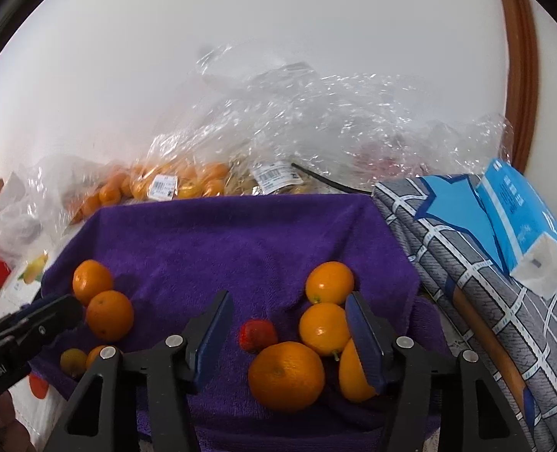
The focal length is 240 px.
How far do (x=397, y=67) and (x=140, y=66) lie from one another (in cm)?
42.5

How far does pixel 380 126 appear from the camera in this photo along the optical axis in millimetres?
298

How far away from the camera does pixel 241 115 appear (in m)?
0.316

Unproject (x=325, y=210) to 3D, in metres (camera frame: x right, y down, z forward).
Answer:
(0.044, -0.015, 0.218)

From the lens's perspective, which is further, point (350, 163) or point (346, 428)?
point (350, 163)

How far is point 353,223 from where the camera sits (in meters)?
0.202

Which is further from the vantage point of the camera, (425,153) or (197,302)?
(425,153)

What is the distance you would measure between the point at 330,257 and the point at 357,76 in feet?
0.959

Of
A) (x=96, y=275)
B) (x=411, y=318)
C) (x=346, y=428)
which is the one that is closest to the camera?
(x=346, y=428)

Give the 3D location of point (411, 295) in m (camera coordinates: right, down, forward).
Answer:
(0.081, 0.042, 0.123)

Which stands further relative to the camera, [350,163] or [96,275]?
[350,163]

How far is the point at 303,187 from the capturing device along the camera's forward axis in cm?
26.6

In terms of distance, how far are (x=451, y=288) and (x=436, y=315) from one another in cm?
3.7

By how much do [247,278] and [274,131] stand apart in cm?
20.8

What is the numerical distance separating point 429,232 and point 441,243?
0.044 ft

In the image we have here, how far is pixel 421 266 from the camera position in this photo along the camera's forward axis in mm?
164

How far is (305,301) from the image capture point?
0.524 ft

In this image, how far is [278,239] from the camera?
0.714 feet

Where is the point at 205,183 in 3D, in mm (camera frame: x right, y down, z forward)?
(-93, -55, 290)

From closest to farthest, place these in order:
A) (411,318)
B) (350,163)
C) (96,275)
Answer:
(411,318) < (96,275) < (350,163)

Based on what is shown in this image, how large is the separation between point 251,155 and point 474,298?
0.936 feet

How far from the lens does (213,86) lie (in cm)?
31.2

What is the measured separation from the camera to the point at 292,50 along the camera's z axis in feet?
0.928
